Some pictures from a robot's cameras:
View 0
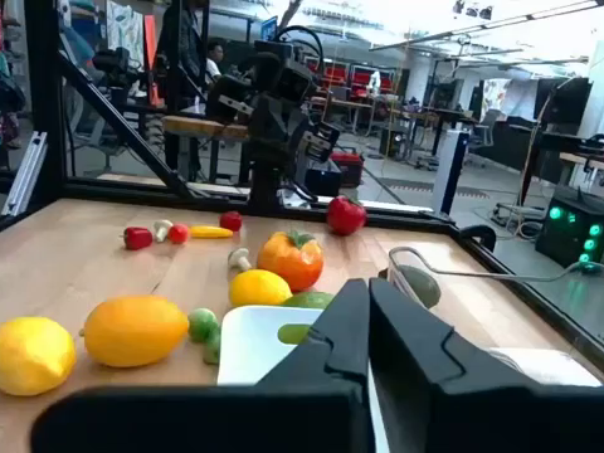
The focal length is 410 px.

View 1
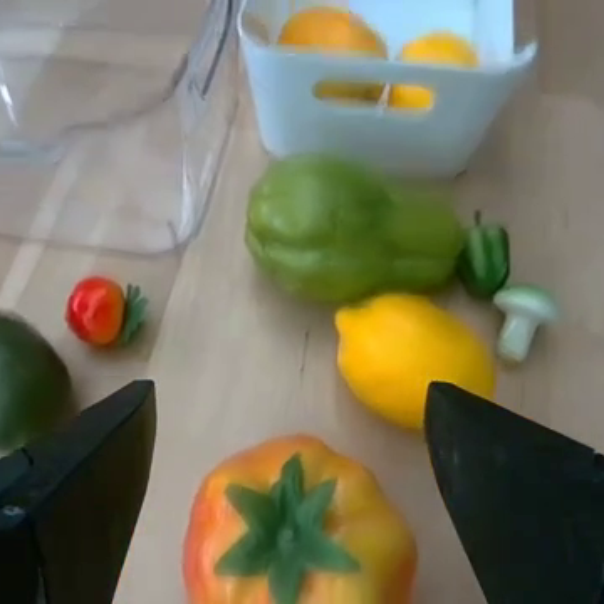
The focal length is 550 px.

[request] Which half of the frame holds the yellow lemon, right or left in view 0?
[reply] left
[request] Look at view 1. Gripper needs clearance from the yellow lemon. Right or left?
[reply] left
